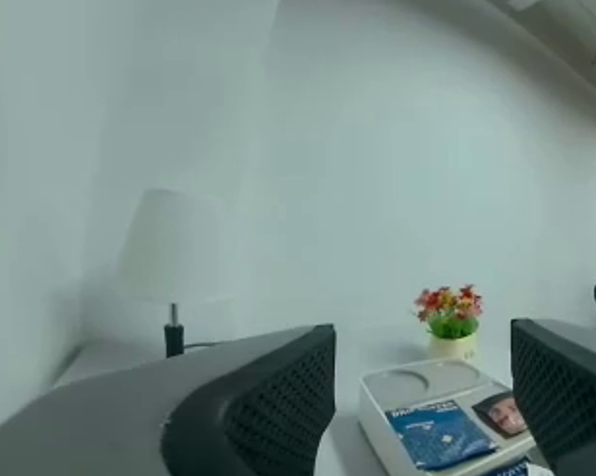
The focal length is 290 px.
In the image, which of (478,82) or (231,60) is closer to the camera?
(231,60)

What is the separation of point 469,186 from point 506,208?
0.317 metres

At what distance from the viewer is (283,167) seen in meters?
1.063

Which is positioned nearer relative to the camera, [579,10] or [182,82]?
[182,82]

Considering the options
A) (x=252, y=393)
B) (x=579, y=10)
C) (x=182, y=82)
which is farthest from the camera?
(x=579, y=10)

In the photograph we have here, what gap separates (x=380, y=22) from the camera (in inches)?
43.41

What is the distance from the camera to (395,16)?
1.118 meters

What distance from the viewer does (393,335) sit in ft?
2.874

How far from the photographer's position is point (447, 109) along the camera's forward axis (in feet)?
3.955

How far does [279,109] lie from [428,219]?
78.3 cm

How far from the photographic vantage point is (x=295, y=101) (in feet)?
3.458

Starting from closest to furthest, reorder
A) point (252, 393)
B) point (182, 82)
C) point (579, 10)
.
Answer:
1. point (252, 393)
2. point (182, 82)
3. point (579, 10)

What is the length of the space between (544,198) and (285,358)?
2.041m

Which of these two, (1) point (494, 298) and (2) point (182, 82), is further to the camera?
(1) point (494, 298)

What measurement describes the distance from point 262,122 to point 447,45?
1.094 meters

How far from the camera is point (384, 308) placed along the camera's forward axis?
1.177 meters

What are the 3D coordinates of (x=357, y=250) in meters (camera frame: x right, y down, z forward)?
(0.223, 0.053, 1.140)

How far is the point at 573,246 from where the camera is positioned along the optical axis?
59.41 inches

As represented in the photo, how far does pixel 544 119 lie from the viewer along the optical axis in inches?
54.88

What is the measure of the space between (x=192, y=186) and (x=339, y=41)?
0.851 m

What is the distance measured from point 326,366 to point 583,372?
0.288 ft

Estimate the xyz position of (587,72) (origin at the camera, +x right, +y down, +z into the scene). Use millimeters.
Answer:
(2543, -1456, 1471)

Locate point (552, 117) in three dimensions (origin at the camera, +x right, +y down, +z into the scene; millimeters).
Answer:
(1773, -824, 1414)
